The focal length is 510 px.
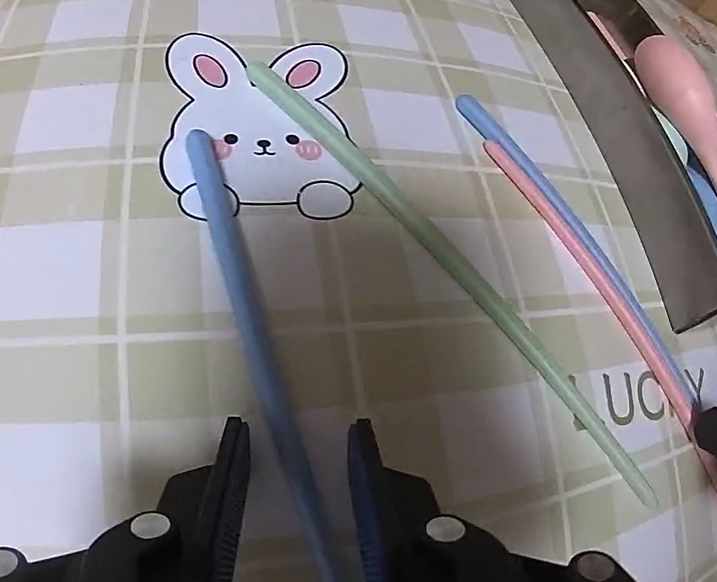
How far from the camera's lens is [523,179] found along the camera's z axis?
7.81 inches

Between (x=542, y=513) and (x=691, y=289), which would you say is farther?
(x=691, y=289)

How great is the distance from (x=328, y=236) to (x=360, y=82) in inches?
3.06

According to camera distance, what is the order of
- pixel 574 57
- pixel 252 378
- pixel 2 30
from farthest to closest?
1. pixel 574 57
2. pixel 2 30
3. pixel 252 378

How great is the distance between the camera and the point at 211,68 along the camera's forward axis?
0.583 feet

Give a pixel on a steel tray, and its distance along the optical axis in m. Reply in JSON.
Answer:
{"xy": [613, 118], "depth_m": 0.217}

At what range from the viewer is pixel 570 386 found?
163mm

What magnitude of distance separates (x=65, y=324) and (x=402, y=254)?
107 millimetres

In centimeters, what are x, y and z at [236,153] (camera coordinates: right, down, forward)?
(-4.1, -4.7, 16.4)

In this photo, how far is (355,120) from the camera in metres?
0.19

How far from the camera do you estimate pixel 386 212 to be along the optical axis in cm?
17.2

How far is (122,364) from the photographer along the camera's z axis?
0.412ft

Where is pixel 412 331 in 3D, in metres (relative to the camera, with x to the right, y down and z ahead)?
(0.017, 0.012, 0.157)

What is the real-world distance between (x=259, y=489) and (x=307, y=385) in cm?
3.2

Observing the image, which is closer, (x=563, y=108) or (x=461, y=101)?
(x=461, y=101)

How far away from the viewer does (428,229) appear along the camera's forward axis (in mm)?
174

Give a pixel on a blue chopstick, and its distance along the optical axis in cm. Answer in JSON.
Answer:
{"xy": [266, 380], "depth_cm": 13.7}

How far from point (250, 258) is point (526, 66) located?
0.19m

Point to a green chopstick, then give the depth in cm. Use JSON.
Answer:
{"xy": [448, 258], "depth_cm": 17.1}

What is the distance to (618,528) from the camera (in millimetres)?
151
